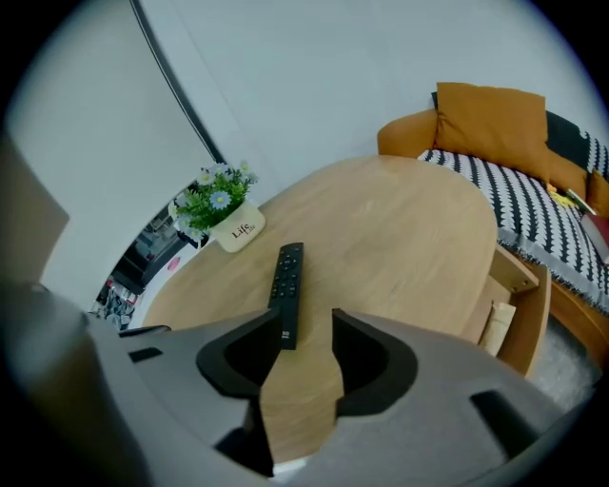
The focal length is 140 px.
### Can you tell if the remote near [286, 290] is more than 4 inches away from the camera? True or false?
true

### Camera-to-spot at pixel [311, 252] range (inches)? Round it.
9

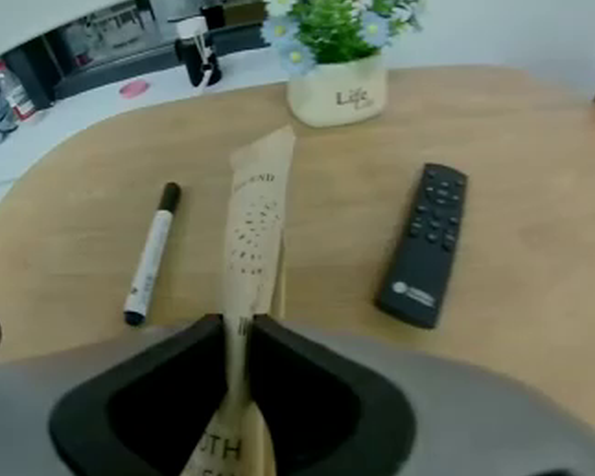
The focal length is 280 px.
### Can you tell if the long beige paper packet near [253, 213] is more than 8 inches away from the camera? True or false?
false

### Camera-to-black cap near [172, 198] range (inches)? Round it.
10

